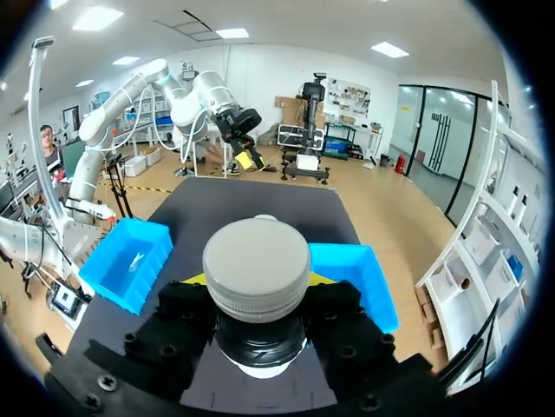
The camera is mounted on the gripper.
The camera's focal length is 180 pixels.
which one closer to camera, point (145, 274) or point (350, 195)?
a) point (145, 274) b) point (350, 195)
a
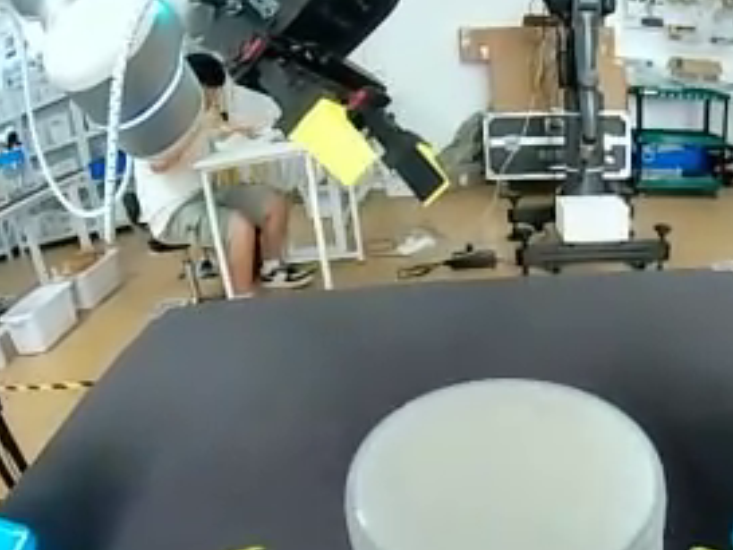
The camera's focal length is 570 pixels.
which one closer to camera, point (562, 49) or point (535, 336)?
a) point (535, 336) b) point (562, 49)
a
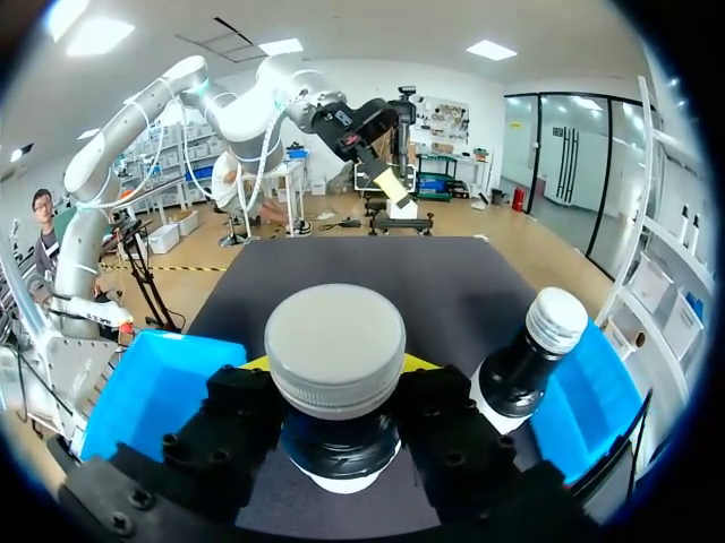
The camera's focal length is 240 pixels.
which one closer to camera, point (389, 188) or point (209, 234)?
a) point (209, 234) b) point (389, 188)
b
